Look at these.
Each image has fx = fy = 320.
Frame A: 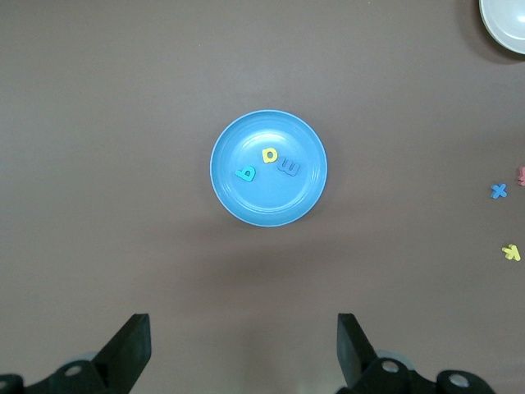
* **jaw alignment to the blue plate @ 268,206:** Right 1.6 cm and up 1.7 cm.
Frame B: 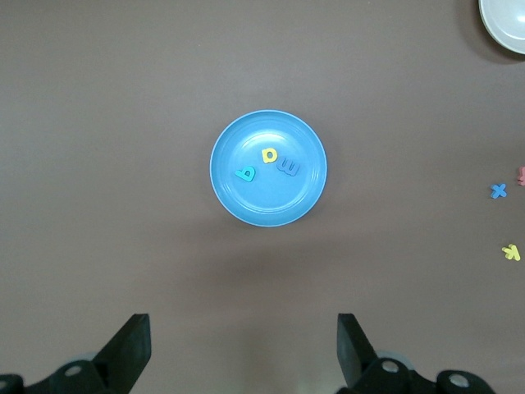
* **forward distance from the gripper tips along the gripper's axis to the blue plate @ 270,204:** 40.2 cm.
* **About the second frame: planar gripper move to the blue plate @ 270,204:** Right 2.0 cm and up 1.9 cm.
